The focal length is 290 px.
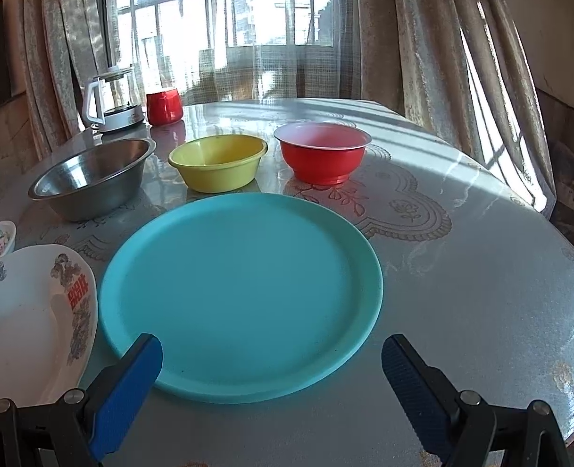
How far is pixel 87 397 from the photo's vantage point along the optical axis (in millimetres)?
58

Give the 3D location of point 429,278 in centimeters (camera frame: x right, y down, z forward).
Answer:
(11.3, 3.4, 20.8)

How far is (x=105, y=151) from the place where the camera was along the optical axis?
342 millimetres

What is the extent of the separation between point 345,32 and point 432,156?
2.709 feet

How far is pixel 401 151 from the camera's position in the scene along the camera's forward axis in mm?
452

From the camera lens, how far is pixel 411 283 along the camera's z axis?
20.4 centimetres

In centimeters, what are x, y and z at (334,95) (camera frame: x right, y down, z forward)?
(19.8, -56.9, 108.6)

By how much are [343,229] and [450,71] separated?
92.5 centimetres

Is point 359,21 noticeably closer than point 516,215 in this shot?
No

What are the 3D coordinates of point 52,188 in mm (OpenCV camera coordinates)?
(-300, -65, 281)

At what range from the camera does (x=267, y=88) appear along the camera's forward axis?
3.482 feet

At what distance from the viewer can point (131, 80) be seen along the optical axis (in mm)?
958

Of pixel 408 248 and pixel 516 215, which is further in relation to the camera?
pixel 516 215

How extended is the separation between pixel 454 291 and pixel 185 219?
0.799 ft

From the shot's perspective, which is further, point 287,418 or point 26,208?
point 26,208

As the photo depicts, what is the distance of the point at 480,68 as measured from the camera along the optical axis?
80.1cm

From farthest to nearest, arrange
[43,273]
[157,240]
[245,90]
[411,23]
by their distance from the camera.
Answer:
[245,90], [411,23], [157,240], [43,273]

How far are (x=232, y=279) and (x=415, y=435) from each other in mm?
157

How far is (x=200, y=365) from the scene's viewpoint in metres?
0.147

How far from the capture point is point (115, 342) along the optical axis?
141 millimetres

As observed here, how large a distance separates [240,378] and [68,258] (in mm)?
153

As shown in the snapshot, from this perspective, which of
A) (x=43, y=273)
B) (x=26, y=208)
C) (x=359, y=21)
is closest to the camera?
(x=43, y=273)

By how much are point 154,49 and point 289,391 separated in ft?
4.162
